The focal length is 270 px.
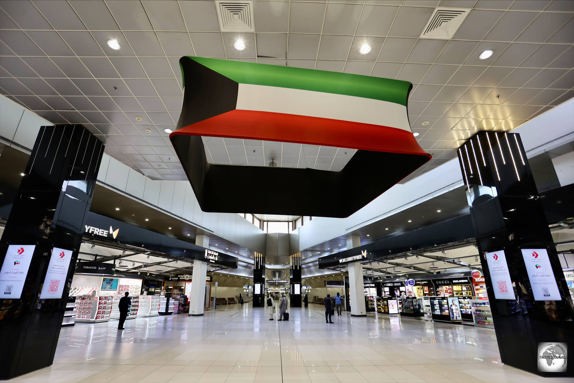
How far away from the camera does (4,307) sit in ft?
16.7

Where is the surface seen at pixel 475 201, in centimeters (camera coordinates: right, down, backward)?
(482, 26, -701)

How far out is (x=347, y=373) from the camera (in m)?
5.36

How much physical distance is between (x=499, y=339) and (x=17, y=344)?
383 inches

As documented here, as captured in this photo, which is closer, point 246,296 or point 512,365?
point 512,365

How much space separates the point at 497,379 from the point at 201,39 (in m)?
7.85

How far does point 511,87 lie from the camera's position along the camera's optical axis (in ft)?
17.9

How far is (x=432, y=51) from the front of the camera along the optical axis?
4.65 metres

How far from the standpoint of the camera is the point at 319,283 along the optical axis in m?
40.3

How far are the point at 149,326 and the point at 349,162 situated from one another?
1254 cm

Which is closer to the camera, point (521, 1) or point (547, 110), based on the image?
point (521, 1)

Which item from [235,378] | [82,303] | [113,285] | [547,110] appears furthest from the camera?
[113,285]

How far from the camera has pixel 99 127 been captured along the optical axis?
689 centimetres

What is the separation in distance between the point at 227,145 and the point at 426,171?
6.32m

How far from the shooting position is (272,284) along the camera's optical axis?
52375 millimetres

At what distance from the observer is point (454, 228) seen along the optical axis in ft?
31.3

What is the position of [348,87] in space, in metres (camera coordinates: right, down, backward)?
(0.78, -1.33, -3.49)

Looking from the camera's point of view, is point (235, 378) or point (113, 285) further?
point (113, 285)

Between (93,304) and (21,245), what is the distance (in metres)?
10.5

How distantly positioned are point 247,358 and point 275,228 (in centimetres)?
2733

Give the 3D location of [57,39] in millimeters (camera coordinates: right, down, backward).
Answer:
(-3742, -2481, -4469)

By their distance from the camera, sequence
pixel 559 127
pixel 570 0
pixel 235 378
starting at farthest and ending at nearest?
pixel 559 127 → pixel 235 378 → pixel 570 0

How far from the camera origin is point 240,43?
4.55 meters
